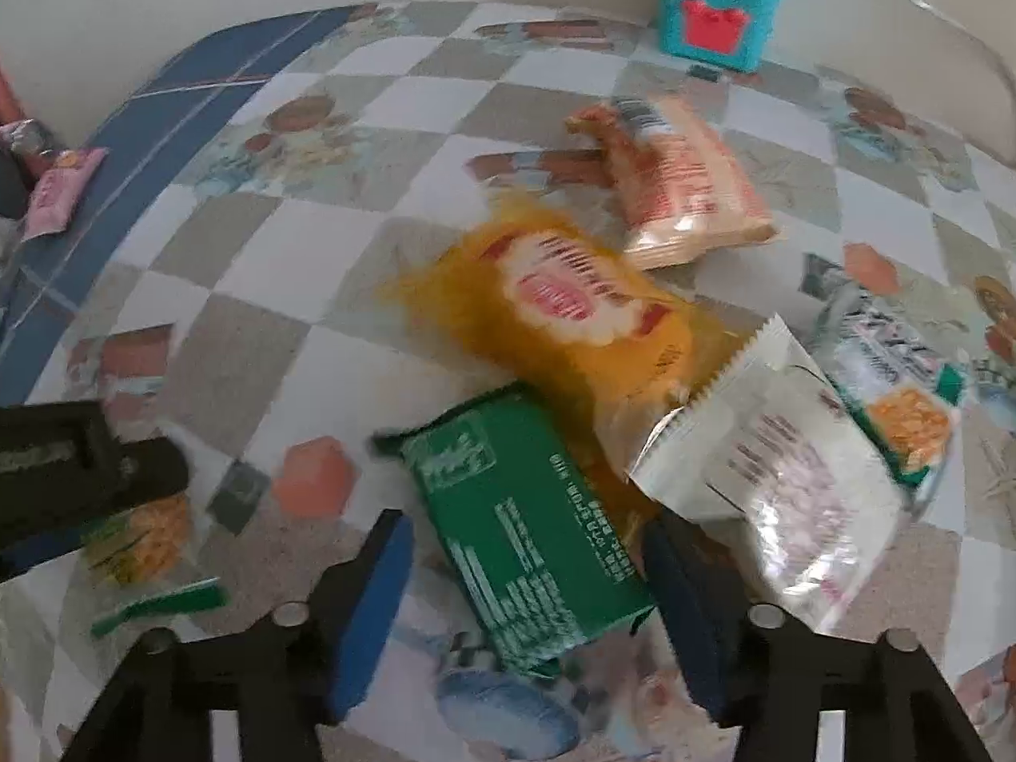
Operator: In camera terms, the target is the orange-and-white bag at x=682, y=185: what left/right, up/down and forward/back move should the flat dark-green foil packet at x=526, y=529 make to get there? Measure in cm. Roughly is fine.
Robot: right: 5, up: 10, forward: 4
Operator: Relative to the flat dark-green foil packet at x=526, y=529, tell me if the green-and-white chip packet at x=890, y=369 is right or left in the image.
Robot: right
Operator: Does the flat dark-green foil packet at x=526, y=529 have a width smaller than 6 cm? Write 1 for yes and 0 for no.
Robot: 1
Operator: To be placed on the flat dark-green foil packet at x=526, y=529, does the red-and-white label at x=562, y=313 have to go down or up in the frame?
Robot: down
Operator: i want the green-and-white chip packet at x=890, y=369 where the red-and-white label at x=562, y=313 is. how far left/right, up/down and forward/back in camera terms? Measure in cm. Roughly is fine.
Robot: left: 11, up: 1, back: 1
